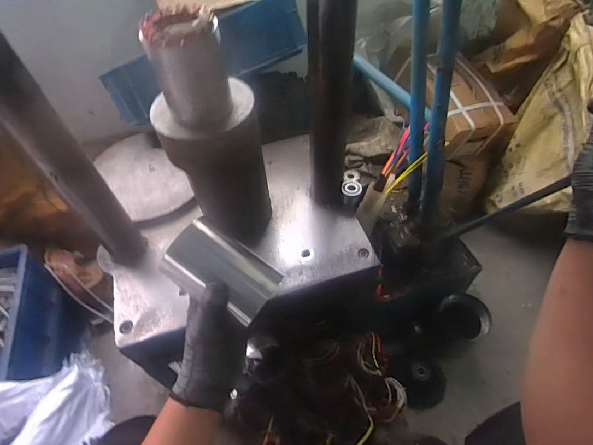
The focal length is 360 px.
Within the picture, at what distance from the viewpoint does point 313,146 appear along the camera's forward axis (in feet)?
2.04

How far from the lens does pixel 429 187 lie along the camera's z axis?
2.300 ft

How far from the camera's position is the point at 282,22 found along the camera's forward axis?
2.471ft

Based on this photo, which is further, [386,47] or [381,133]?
[386,47]

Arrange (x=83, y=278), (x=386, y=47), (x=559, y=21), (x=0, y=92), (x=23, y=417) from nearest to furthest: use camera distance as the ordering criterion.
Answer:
(x=0, y=92) → (x=23, y=417) → (x=559, y=21) → (x=83, y=278) → (x=386, y=47)

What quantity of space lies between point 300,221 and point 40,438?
60.3cm

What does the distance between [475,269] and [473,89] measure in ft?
1.88

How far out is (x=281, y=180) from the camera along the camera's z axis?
0.77 metres

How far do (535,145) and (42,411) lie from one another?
1320 millimetres

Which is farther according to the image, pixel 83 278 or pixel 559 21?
pixel 83 278

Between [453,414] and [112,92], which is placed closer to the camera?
[112,92]

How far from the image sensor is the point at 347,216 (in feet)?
2.33

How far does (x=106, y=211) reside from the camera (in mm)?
577

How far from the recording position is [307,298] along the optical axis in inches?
34.93

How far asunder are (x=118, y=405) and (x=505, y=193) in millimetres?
1236

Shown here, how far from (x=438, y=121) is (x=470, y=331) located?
22.10 inches

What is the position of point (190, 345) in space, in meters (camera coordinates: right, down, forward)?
(-0.124, 0.143, 0.416)

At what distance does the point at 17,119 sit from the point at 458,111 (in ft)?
3.40

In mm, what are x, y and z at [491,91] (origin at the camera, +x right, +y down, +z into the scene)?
(604, -408, 1109)

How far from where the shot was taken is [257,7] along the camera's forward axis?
73.1cm

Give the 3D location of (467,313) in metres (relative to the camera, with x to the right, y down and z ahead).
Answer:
(0.418, 0.223, 0.875)

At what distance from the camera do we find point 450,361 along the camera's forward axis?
0.89 metres

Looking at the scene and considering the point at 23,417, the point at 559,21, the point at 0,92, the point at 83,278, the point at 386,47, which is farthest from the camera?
the point at 386,47
